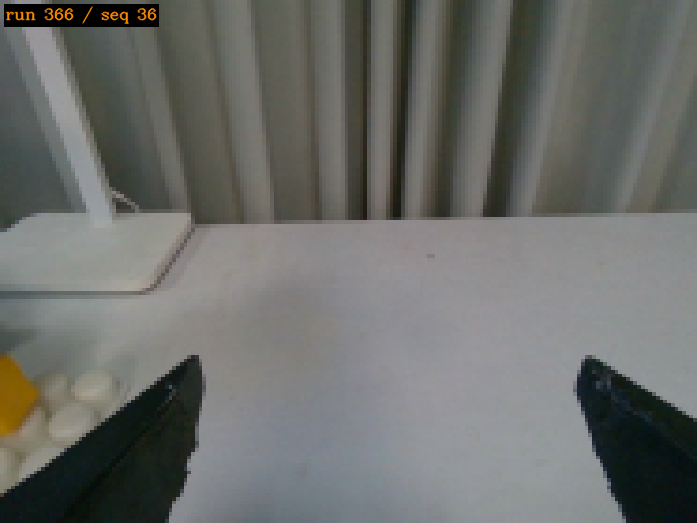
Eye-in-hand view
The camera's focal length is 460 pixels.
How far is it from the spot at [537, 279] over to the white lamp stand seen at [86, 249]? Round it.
19 inches

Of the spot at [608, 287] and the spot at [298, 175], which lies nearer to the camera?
The spot at [608, 287]

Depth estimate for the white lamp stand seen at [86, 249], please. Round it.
19 inches

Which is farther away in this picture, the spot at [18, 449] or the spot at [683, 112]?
The spot at [683, 112]

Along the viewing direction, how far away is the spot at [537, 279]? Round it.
18 inches

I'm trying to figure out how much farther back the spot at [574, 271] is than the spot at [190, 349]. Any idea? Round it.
4 inches

